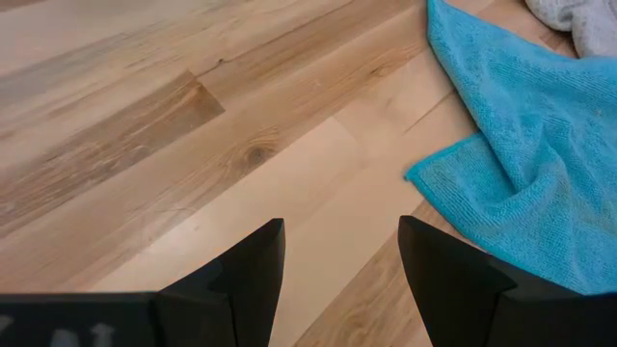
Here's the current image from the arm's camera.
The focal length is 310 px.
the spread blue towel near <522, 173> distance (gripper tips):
19.2 centimeters
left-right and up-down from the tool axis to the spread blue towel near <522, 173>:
14.6 centimeters to the right / 2.2 centimeters down
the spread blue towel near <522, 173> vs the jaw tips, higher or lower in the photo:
higher
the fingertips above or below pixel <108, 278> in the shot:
above
